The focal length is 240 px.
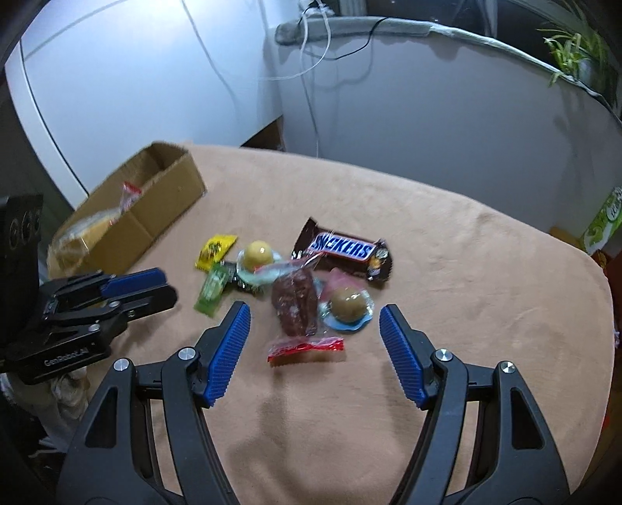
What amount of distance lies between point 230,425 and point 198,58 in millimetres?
650

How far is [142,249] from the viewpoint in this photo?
0.237 meters

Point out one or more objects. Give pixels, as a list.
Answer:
- red-ended clear packet (297, 311)

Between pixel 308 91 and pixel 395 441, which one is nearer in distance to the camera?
pixel 395 441

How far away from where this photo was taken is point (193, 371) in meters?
0.066

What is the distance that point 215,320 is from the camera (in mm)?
184

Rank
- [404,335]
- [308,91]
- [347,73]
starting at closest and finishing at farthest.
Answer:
[404,335] < [347,73] < [308,91]

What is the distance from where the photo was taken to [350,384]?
0.475 feet

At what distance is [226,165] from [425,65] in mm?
502

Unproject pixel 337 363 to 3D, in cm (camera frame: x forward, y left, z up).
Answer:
(15.5, -1.7, -8.3)

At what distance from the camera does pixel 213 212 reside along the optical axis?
0.266 meters

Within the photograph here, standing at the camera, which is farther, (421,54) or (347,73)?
(347,73)

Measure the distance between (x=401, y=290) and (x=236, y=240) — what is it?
16.4 cm

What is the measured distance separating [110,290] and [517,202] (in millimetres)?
849

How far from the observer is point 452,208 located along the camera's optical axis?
0.736ft

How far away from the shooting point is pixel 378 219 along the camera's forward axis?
0.748ft

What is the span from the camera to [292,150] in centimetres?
83.7

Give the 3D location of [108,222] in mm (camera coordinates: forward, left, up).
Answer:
(221, 261, 30)
